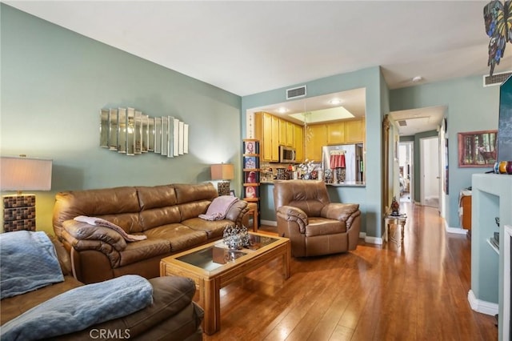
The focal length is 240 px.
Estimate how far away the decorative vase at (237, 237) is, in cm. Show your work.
Endpoints: (222, 237), (249, 237)
True span ≈ 27.9 cm
Apparent span = 249 - 222 = 27 px
Depth = focal length · true span / apparent span = 240 · 27.9 / 27 = 248.0 cm
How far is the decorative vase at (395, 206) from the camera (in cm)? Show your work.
Endpoints: (394, 196), (394, 216)
True span ≈ 31.1 cm
Apparent span = 216 - 196 = 20 px
Depth = focal length · true span / apparent span = 240 · 31.1 / 20 = 373.2 cm
